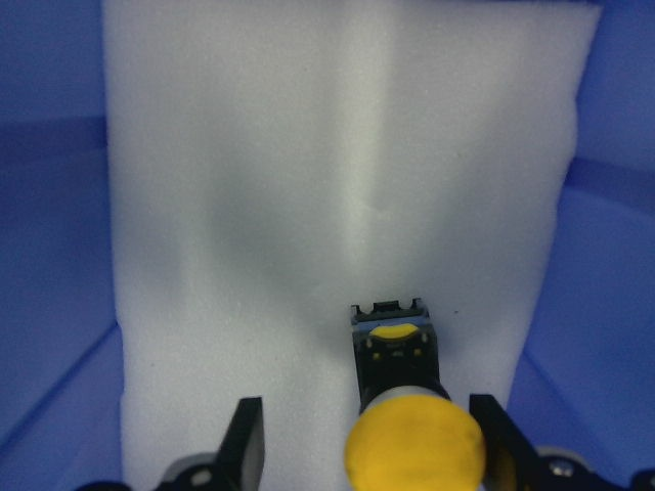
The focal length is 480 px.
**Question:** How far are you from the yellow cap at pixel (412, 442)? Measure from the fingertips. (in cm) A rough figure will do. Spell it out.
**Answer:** three centimetres

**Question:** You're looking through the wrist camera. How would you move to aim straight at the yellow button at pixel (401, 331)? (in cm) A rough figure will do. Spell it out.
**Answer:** right: one centimetre and up: three centimetres

